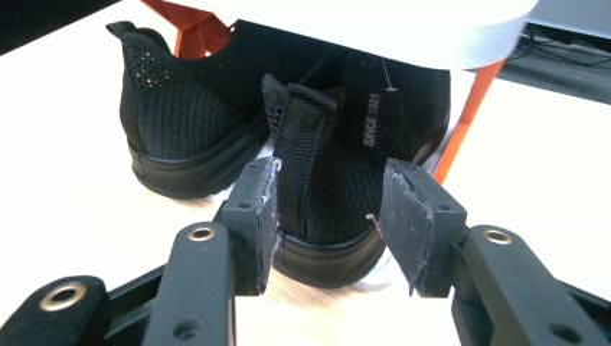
what depth is the surface at (195, 81) at
a) 0.095 m
b) 0.201 m
b) 0.201 m
what depth is the surface at (100, 221) at
a) 0.156 m
b) 0.248 m
c) 0.098 m
b) 0.248 m
what depth is the surface at (58, 101) at
a) 0.190 m
b) 0.054 m
c) 0.101 m
d) 0.356 m
d) 0.356 m
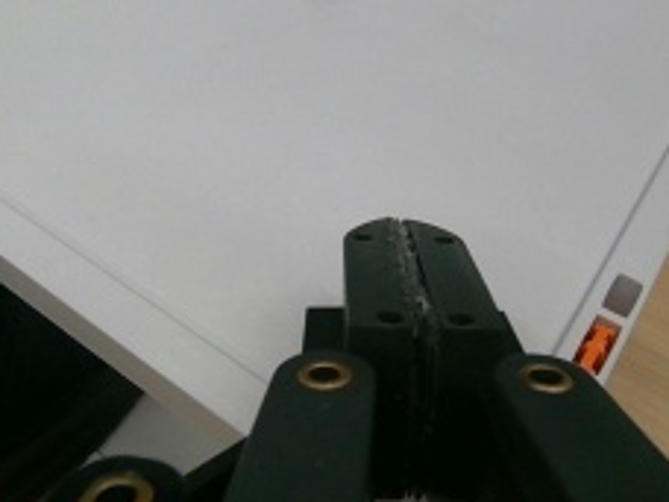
what depth is the surface at (509, 391) at
a) 0.033 m
b) 0.067 m
b) 0.067 m
what depth is the surface at (362, 324) at
a) 0.048 m
b) 0.077 m
b) 0.077 m
what depth is the surface at (80, 327) at
a) 0.114 m
b) 0.182 m
c) 0.291 m
a) 0.114 m
